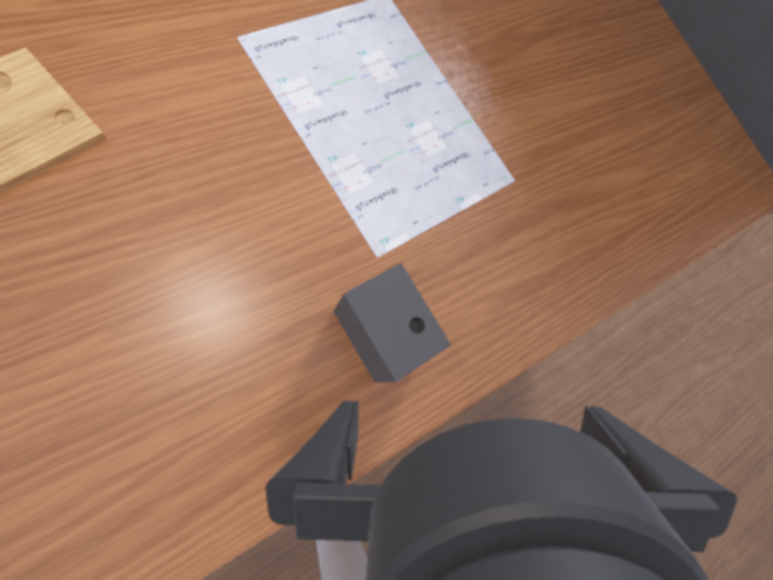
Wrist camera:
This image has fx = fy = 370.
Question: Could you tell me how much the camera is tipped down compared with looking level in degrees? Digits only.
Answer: 70

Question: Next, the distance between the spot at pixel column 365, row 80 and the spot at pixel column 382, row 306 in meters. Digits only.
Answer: 0.303

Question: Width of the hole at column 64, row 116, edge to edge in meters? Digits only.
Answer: 0.016

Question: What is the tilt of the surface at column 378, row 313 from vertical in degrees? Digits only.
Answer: 90

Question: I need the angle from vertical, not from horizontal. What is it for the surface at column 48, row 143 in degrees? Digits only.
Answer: 90

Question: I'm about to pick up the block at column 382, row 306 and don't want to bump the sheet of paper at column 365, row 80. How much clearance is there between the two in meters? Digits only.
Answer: 0.031

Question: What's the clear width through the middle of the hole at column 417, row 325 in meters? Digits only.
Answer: 0.014

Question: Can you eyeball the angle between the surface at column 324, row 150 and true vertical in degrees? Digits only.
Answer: 90

